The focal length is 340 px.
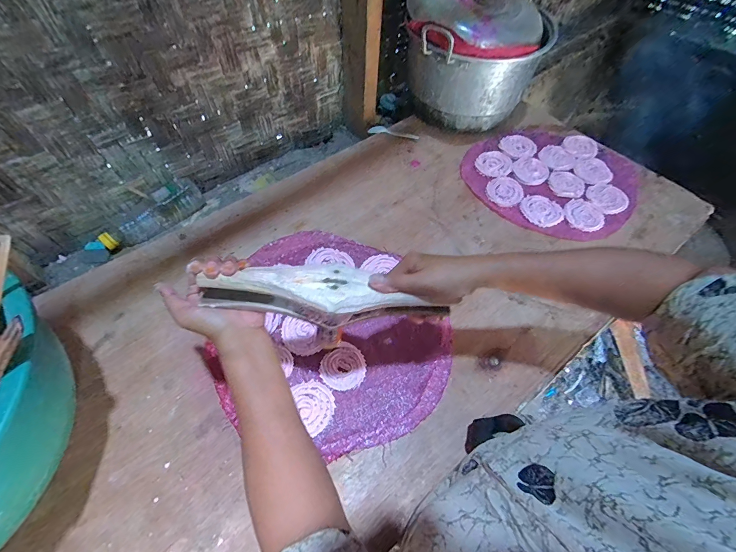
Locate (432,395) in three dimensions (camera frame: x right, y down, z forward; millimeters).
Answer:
(96, 178, 503)

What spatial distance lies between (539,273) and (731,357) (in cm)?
15.8

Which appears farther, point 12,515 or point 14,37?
point 14,37

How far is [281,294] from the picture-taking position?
36.4 cm

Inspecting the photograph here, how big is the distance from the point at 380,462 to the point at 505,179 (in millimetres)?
613

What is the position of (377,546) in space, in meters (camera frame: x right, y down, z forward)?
(0.012, 0.327, 0.406)

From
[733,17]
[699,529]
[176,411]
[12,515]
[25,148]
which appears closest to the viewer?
[699,529]

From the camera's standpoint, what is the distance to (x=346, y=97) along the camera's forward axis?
911mm

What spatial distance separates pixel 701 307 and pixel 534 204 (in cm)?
44.2

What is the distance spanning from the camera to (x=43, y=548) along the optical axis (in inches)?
15.81

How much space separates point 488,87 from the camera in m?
0.713

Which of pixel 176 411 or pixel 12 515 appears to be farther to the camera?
pixel 176 411

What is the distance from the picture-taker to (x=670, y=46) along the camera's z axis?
1285 millimetres

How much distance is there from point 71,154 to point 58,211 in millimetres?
129

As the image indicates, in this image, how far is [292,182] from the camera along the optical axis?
752 mm

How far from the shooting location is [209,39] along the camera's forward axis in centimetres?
64.7

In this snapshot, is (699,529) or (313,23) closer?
(699,529)

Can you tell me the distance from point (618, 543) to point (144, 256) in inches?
29.14

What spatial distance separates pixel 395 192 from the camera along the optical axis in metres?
0.748

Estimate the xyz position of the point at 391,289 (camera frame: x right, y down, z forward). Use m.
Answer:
(0.026, 0.015, 0.370)

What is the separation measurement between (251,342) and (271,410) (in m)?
0.077

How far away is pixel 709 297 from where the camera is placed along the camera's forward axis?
0.299 meters

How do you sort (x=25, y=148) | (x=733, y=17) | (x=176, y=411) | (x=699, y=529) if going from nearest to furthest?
(x=699, y=529) → (x=176, y=411) → (x=25, y=148) → (x=733, y=17)
